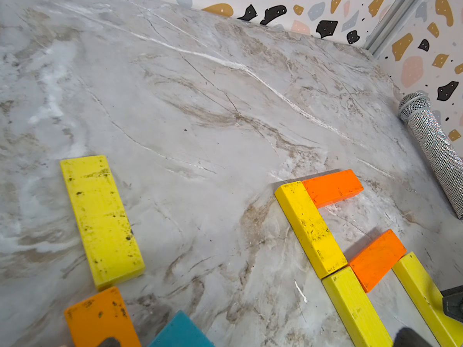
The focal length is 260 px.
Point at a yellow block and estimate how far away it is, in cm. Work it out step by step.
Pixel: (109, 242)
Edges: (85, 157), (121, 281)
Span in the image = √((121 − 85)² + (281 − 157)²) = 129 px
Actual span ≈ 9.0 cm
Distance from the camera = focal length × actual span / span in the image = 260 × 9.0 / 129 = 18.1 cm
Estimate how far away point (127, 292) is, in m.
0.172
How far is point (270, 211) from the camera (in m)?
0.256
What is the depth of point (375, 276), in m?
0.250
